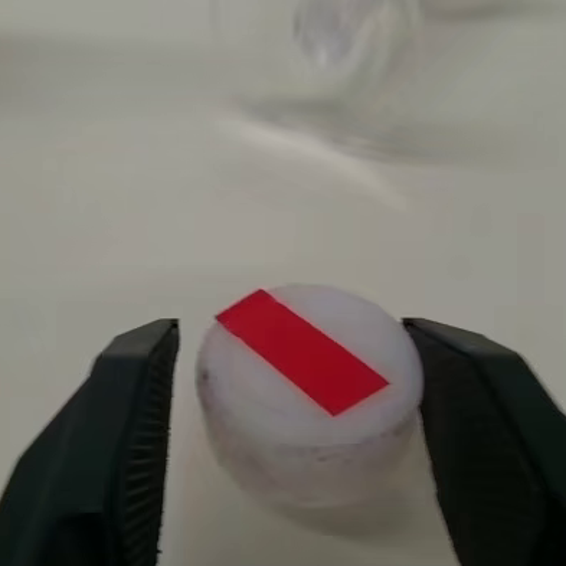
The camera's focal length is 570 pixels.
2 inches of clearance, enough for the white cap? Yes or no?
Yes
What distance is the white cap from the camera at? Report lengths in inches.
Approximately 3.4 inches.
